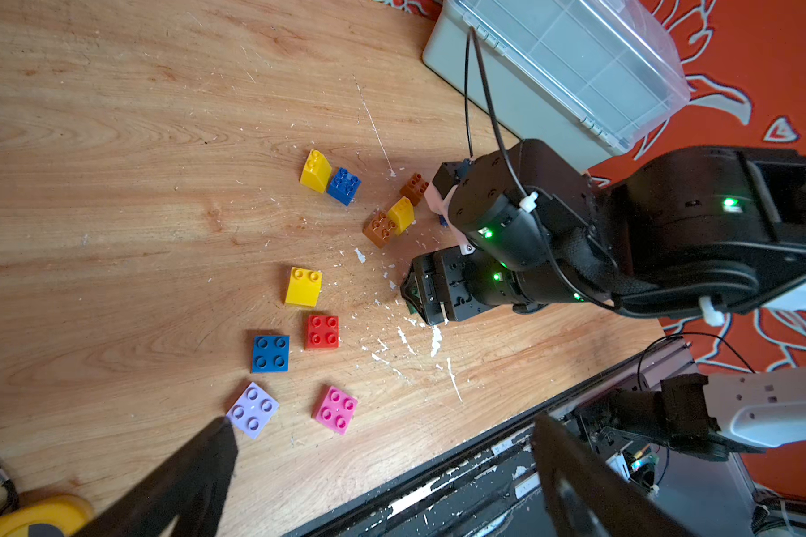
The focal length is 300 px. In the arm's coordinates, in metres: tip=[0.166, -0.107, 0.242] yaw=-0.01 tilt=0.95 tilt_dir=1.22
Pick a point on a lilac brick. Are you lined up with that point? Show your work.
Lilac brick: at (253, 411)
Going straight down, the gripper lands at: (281, 408)
Error right in the image ≈ -0.025 m
Error up in the image ≈ -0.001 m
Image right, in the arm's axes = (cos(yaw), sin(yaw)) = (cos(-0.01), sin(-0.01)) = (1.000, -0.010)
Image up, in the arm's axes = (-sin(yaw), cos(yaw)) = (0.010, 1.000)
Move = error right · image right + error up · image up = -0.025 · (1.000, -0.010) + (-0.001) · (0.010, 1.000) = (-0.025, -0.001) m
Goal = tip + move = (0.166, -0.107) + (-0.025, -0.001) = (0.141, -0.108) m
Distance to move = √((-0.025)² + (-0.001)²) = 0.025 m
Lined up (within 0.02 m)? 0.025 ≥ 0.02, so no
